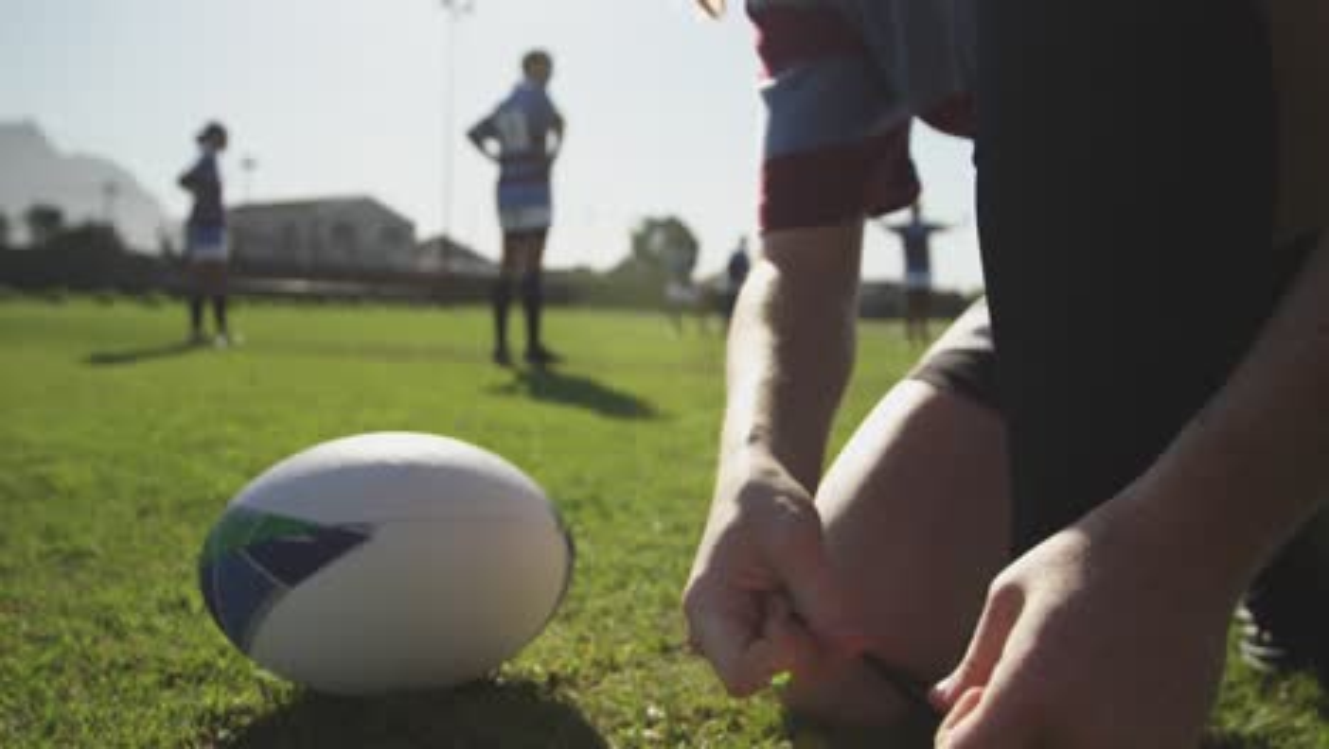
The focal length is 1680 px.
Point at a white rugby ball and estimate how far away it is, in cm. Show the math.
Location: (387, 566)
Endpoints: (200, 580), (572, 551)
Size in the image = sqrt((572 - 200)^2 + (580 - 551)^2) = 373 px
Real size ≈ 27.5 cm
Depth = focal length * real size / size in the image = 1680 * 27.5 / 373 = 123.9 cm
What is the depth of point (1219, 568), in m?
0.750
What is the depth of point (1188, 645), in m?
0.740
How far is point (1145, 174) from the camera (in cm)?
88.8
